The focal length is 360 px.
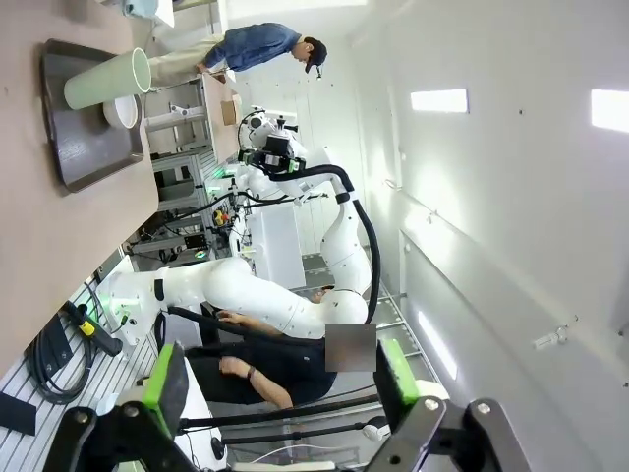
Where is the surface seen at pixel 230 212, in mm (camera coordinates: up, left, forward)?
(238, 605, 2755)

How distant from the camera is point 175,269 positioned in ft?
3.022

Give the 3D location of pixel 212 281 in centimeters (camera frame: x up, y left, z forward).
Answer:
(-9.7, 23.9, 87.6)

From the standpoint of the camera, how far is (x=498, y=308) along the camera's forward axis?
8.190 feet

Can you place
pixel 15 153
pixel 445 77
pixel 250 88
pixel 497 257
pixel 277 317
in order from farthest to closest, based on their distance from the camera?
pixel 250 88, pixel 445 77, pixel 497 257, pixel 277 317, pixel 15 153

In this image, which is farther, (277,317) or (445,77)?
(445,77)

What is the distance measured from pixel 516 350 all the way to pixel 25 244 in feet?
9.332

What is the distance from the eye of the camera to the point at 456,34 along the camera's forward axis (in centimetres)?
241.0

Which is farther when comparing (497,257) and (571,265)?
(497,257)

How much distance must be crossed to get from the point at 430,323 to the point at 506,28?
10.272 ft

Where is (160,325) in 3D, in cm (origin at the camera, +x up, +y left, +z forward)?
(-26.8, 47.5, 106.9)

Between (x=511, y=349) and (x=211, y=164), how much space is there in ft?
8.866

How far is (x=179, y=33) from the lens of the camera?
316.3 centimetres

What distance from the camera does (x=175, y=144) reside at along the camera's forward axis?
404.1 centimetres

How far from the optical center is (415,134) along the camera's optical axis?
3637mm

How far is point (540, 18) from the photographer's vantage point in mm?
1463

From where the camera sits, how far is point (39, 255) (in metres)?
0.444

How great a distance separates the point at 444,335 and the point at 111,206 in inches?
140.67

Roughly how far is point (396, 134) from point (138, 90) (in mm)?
4025

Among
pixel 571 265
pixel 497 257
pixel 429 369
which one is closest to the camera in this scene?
pixel 571 265

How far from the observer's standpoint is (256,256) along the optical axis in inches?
109.23

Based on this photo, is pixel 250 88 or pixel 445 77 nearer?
pixel 445 77

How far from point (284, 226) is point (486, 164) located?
168.0cm
